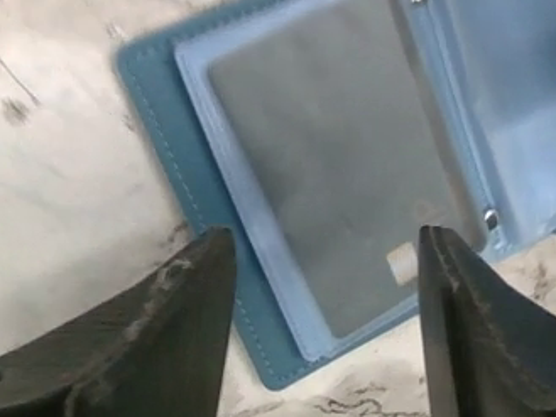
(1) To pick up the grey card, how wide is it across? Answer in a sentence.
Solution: I'd put it at 2.1 inches.
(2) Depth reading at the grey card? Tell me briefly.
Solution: Around 7.5 inches.
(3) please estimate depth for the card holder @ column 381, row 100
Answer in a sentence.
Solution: It's 7.9 inches away.
